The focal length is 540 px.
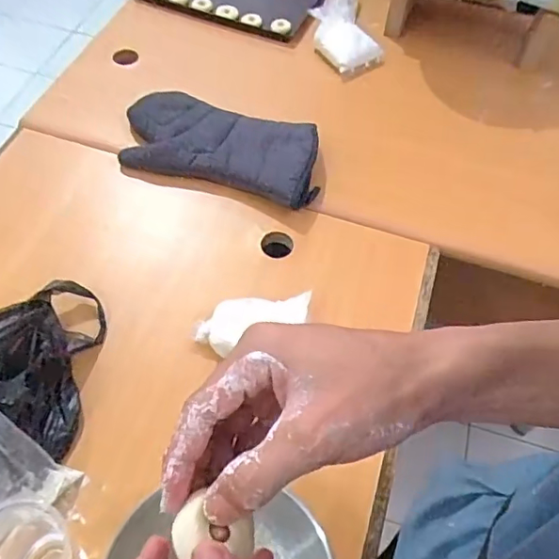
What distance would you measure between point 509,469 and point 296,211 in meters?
0.521

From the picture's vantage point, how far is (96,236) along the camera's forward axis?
32.85 inches

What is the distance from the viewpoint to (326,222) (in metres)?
0.847

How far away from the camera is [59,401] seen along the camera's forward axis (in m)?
0.647

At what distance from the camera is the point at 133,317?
2.572 feet

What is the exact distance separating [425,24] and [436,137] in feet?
1.001

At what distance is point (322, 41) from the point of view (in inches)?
42.70

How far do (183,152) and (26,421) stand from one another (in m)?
0.474

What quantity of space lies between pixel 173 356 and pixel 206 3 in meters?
0.783

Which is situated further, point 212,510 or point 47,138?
point 47,138

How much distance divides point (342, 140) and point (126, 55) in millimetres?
503

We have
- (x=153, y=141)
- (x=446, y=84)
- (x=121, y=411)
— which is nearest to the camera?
(x=121, y=411)

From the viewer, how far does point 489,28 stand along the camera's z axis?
1166mm

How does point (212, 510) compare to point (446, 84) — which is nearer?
point (212, 510)

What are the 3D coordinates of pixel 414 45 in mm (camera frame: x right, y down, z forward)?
(287, -497, 1143)

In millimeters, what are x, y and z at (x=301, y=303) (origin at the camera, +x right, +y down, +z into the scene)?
(30, 32, 729)

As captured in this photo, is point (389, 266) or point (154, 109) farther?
point (154, 109)

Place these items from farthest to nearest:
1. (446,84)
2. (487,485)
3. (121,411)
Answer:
(446,84) → (121,411) → (487,485)

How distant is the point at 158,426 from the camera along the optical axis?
710mm

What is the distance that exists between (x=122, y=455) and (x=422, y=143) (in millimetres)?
745

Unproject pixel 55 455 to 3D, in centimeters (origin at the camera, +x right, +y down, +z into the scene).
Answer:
(-25.8, 20.2, 62.1)

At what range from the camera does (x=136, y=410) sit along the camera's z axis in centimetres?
70.9

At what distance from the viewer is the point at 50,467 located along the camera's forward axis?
609 millimetres
